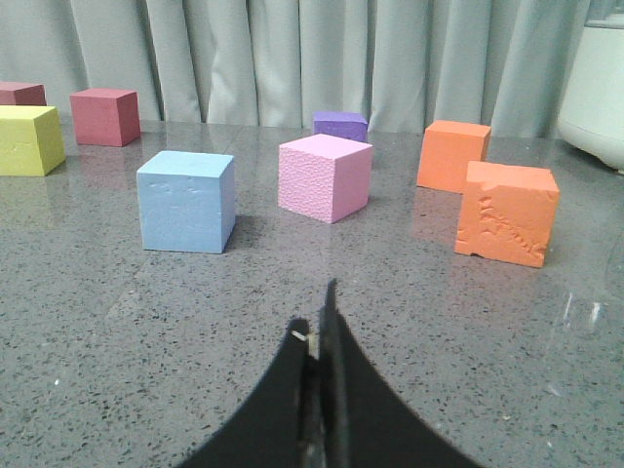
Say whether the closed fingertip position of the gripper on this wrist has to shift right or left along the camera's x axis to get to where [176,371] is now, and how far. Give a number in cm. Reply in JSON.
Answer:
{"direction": "left", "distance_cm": 6.8}

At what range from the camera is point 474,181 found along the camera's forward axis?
34.9 centimetres

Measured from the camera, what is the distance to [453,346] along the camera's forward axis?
0.267 meters

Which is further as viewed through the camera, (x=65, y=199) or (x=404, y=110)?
(x=404, y=110)

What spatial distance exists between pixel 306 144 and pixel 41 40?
528mm

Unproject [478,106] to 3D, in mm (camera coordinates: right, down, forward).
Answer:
(257, -176, 733)

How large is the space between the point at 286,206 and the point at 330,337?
13.49 inches

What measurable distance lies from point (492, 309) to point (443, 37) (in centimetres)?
51.3

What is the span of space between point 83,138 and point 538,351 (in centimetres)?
56.0

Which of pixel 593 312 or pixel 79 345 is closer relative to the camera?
pixel 79 345

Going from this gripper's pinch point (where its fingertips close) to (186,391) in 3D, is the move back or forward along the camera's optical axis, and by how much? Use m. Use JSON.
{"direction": "forward", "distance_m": 0.111}

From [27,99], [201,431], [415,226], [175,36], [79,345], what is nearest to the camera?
[201,431]

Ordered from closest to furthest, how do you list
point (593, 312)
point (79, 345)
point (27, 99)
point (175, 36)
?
1. point (79, 345)
2. point (593, 312)
3. point (27, 99)
4. point (175, 36)

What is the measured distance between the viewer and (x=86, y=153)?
1.882 feet

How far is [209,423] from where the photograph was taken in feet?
0.690

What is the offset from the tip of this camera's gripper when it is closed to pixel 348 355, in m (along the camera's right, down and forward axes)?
(0.005, -0.006, -0.024)

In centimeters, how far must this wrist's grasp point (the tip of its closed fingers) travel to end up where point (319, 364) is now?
2.2

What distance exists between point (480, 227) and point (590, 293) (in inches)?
3.25

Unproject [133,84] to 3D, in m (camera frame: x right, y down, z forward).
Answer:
(-0.267, -0.210, 0.734)

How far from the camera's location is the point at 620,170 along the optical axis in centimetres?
57.8

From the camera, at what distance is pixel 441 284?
327 millimetres

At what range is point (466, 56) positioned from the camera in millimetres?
698

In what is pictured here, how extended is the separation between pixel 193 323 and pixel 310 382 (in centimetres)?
20.0

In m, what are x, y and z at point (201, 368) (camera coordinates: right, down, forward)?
(-0.054, 0.073, 0.243)

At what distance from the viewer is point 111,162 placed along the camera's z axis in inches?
21.49

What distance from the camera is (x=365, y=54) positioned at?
0.702 meters

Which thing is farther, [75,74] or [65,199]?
[75,74]
